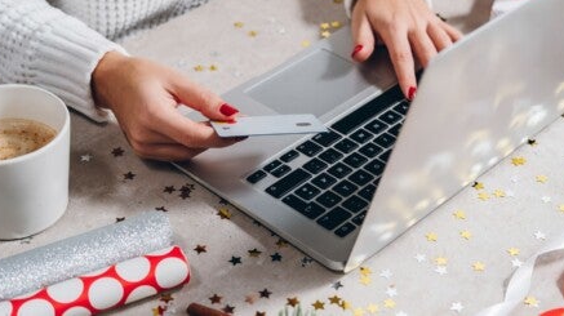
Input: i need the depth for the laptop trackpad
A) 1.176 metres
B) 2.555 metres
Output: A
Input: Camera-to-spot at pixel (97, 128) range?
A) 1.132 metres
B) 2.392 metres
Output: A
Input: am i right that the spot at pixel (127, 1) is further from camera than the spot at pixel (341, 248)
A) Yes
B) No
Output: A
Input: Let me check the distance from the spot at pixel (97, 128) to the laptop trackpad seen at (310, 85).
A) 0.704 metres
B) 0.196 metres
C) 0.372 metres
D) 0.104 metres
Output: B
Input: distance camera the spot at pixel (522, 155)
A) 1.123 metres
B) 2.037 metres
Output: A
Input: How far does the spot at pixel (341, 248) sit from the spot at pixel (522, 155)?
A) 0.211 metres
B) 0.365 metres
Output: A
